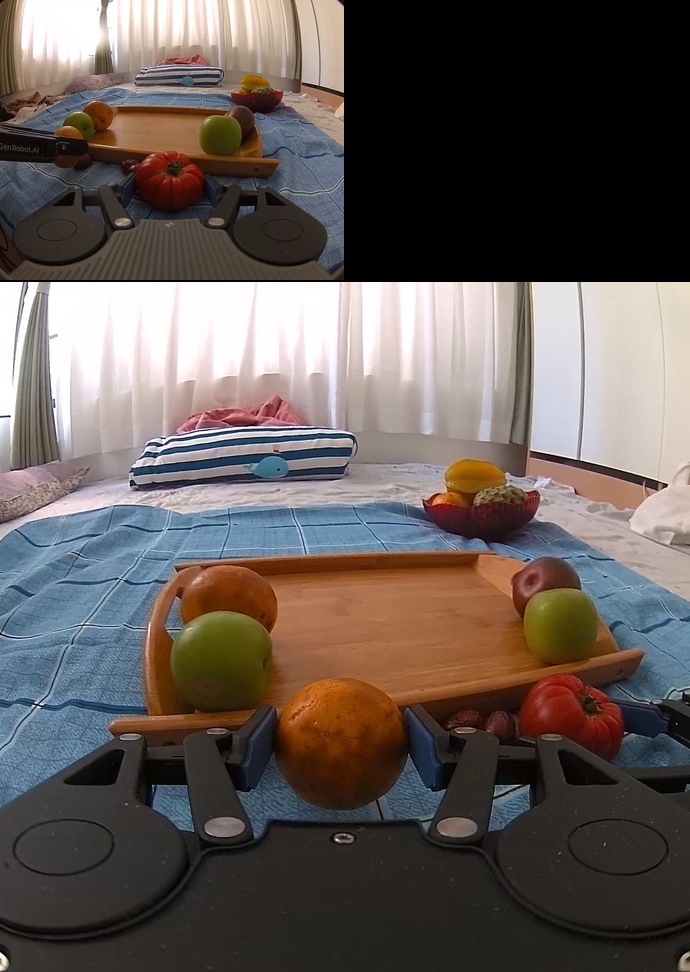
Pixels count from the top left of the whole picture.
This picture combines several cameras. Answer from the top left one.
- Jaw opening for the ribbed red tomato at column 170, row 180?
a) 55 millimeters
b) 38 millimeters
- a
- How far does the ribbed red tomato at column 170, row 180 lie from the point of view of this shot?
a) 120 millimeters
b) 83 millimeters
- a
